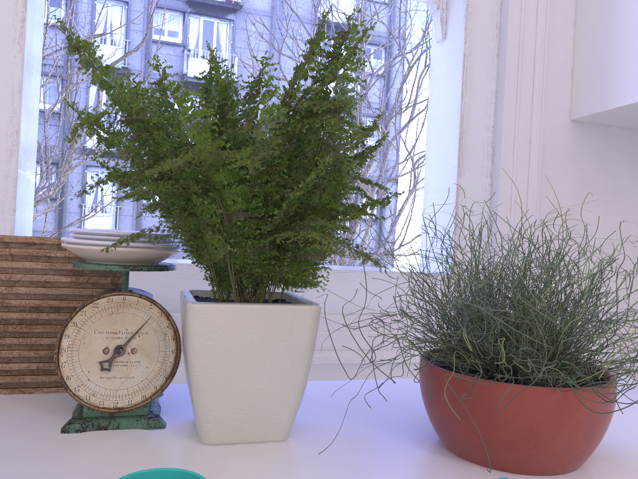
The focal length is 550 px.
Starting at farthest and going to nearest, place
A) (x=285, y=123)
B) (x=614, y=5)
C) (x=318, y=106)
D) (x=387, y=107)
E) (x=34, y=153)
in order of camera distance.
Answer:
(x=387, y=107) > (x=614, y=5) > (x=34, y=153) > (x=285, y=123) > (x=318, y=106)

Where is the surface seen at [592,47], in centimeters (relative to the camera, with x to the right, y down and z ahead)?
(71, -50, 143)

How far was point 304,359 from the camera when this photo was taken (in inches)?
26.5

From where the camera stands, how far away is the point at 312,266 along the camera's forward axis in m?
0.75

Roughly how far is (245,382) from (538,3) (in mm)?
1301

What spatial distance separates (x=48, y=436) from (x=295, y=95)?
1.65 ft

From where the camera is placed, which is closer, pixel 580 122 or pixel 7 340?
pixel 7 340

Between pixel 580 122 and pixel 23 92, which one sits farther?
pixel 580 122

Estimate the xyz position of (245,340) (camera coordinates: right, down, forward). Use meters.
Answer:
(-0.09, 0.12, 0.65)

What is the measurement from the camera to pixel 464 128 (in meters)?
1.44

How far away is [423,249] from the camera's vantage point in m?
1.59

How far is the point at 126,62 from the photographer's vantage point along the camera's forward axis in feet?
14.1

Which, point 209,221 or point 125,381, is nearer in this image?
point 209,221

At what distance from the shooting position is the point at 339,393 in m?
0.92

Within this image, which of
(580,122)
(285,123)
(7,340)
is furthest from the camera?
(580,122)

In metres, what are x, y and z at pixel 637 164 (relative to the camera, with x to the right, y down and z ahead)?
(0.90, -0.21, 1.57)

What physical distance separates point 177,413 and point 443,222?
937mm

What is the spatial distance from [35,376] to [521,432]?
0.69 metres

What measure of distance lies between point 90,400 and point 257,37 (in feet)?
14.2

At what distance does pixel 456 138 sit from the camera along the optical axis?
1.45 metres

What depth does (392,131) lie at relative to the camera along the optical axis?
4.98 metres

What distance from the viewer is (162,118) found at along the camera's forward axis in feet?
1.84

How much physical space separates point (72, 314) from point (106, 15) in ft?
13.8
